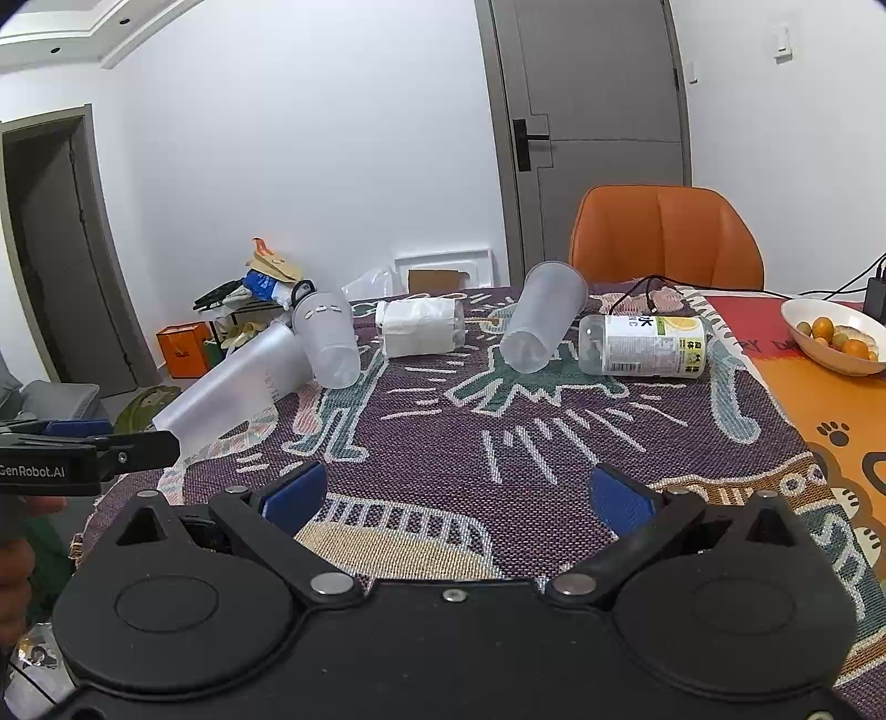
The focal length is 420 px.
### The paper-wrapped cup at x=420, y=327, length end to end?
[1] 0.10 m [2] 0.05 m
1

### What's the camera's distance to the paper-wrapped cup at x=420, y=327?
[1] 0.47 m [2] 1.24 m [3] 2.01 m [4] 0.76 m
1

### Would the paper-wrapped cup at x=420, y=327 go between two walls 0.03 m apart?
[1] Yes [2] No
2

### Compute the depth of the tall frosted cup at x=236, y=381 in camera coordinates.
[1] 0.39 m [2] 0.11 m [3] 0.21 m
1

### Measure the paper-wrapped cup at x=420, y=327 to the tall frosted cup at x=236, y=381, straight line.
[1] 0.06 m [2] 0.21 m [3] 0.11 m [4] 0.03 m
2

